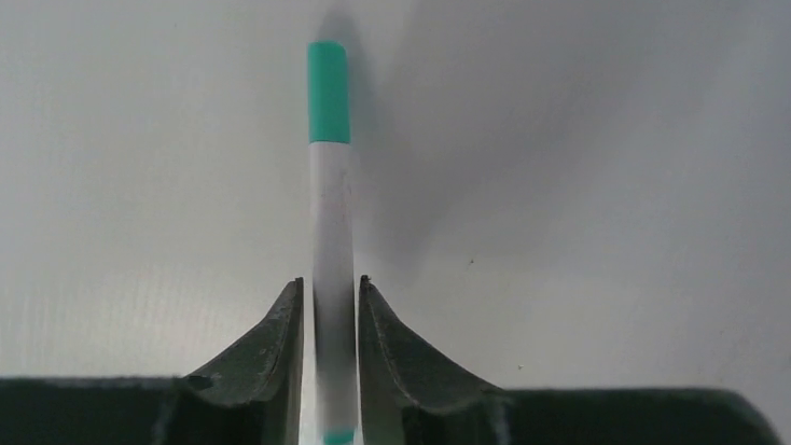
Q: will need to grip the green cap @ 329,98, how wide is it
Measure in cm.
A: It measures about 1.2 cm.
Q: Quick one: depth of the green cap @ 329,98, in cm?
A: Depth: 14.2 cm.
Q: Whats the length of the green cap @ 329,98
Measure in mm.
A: Roughly 30 mm at its longest.
